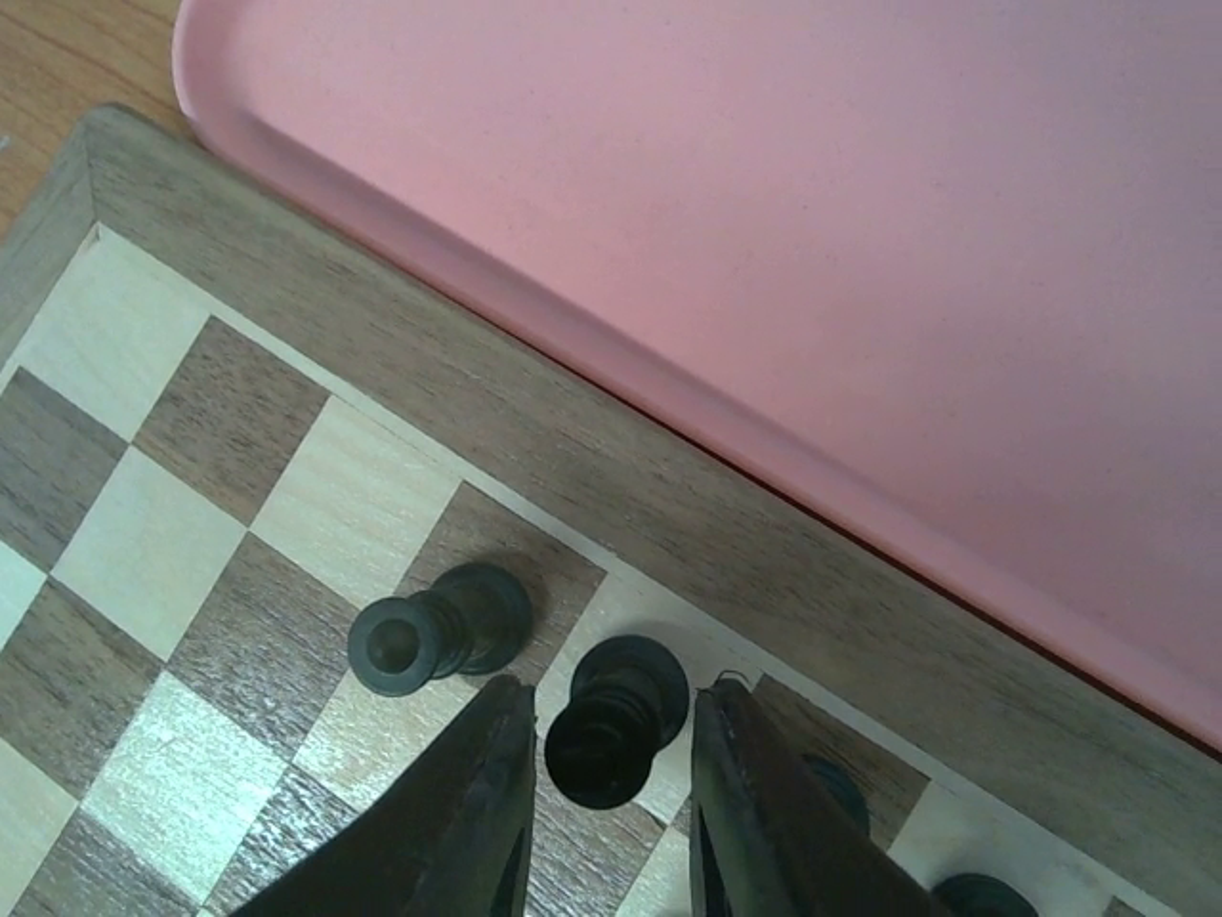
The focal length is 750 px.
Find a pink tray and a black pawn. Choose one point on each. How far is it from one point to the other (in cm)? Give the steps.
Pink tray: at (892, 247), depth ≈ 14.9 cm
Black pawn: at (625, 711), depth ≈ 9.0 cm
Offset across the image ≈ 9.1 cm
Depth offset = 14.9 − 9.0 = 5.9 cm
Total distance = √(offset across the image² + depth offset²) = √(9.1² + 5.9²) = 10.8 cm
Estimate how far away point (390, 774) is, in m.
0.130
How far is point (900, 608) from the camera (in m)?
0.122
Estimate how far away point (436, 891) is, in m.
0.052
